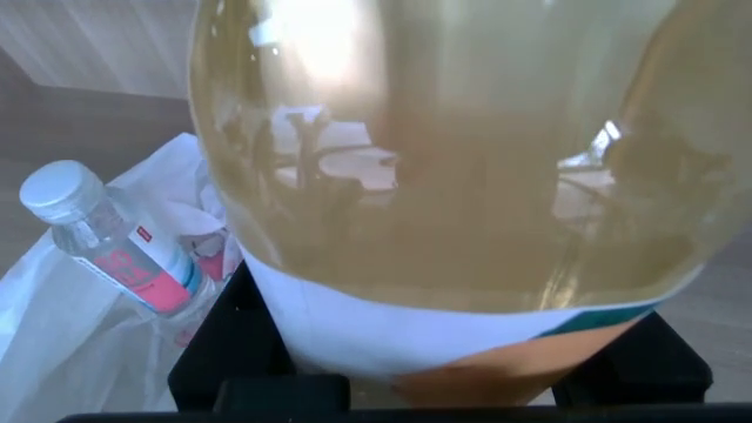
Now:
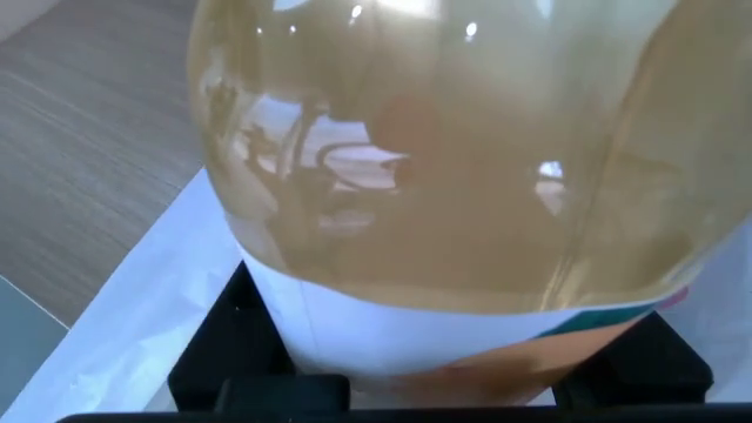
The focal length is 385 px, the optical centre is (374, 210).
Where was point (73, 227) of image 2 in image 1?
out of view
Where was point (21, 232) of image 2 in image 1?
out of view
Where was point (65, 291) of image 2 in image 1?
out of view
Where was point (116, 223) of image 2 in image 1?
out of view
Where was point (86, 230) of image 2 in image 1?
out of view
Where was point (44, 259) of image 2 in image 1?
out of view
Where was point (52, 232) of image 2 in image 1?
out of view
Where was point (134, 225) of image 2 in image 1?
out of view
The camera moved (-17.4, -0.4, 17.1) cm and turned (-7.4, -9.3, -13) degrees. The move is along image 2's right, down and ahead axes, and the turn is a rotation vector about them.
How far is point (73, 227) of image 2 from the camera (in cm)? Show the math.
Same point in image 1: out of view, so can't triangulate
Estimated depth ~ 23.8 cm
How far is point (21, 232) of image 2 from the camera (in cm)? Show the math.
Same point in image 1: out of view, so can't triangulate
Estimated depth ~ 23.8 cm
